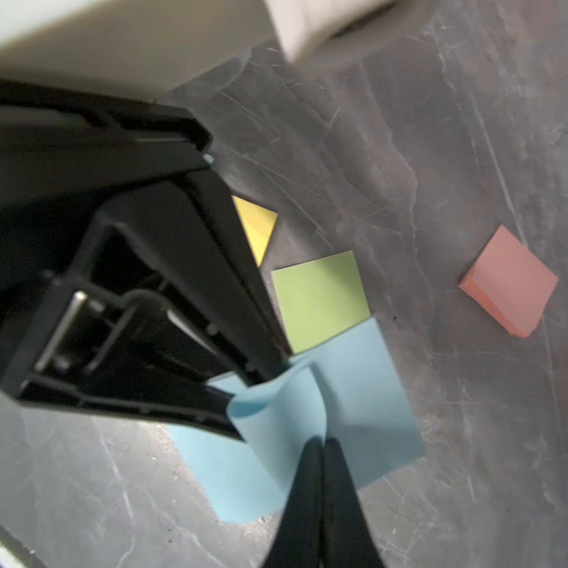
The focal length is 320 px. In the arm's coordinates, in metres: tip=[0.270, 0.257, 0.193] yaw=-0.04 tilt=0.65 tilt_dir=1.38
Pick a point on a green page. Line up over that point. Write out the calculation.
Green page: at (322, 298)
Spot straight below the gripper: (290, 379)
Offset right in the picture ≈ 0.026 m
Offset up in the picture ≈ 0.065 m
Picture right, in the arm's axes = (cos(yaw), sin(yaw)) = (cos(-0.04), sin(-0.04)) = (0.999, -0.040)
Picture up, in the arm's axes = (-sin(yaw), cos(yaw)) = (0.040, 0.999)
Move = offset right × picture right + offset up × picture up = 0.026 × (0.999, -0.040) + 0.065 × (0.040, 0.999) = (0.029, 0.064) m
Target = tip + move = (0.270, 0.257) + (0.029, 0.064) = (0.299, 0.321) m
Distance to move = √(0.029² + 0.064²) = 0.070 m
Lined up before the move (within 0.02 m)? 0.070 ≥ 0.02, so no
